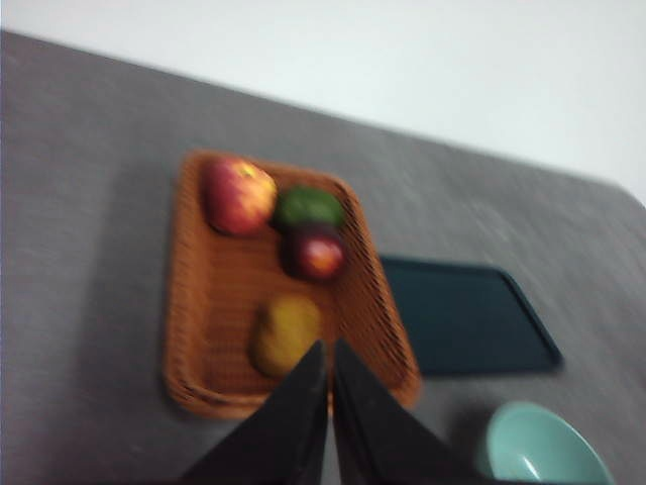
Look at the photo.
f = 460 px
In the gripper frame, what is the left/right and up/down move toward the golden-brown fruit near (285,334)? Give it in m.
The gripper should go 0.037 metres to the left and 0.123 metres down.
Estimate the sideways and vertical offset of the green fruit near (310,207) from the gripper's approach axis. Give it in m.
In the gripper frame, pointing the fingers straight at the green fruit near (310,207) calls for a shift of 0.022 metres to the left and 0.062 metres down.
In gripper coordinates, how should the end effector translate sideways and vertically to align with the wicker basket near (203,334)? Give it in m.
The sideways and vertical offset from the gripper's axis to the wicker basket near (203,334) is 0.106 metres to the left and 0.133 metres down.
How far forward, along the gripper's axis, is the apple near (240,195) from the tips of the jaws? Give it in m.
Around 0.321 metres to go.
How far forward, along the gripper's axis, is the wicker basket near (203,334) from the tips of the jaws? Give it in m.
Around 0.224 metres to go.
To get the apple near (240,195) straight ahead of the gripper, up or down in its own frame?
For pointing at the apple near (240,195), the required vertical shift in the gripper's own frame is down.
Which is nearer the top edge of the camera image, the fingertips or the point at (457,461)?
The fingertips are nearer the top of the camera image than the point at (457,461).
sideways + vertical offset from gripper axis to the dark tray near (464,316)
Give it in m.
To line the gripper up with the dark tray near (464,316) in its own frame, it should move 0.157 metres to the right and 0.199 metres down.
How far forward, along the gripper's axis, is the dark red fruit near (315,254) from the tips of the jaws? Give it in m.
Around 0.300 metres to go.
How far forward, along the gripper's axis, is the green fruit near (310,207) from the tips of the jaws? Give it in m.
Around 0.358 metres to go.
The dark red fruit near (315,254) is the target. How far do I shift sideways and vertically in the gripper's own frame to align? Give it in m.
Aligning the claw with the dark red fruit near (315,254) in gripper coordinates takes 0.016 metres to the left and 0.092 metres down.
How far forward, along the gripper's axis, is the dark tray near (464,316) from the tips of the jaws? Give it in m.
Around 0.371 metres to go.
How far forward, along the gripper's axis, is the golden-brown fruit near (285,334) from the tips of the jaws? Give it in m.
Around 0.208 metres to go.
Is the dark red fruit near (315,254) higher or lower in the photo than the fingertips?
In the photo, the dark red fruit near (315,254) appears higher than the fingertips.
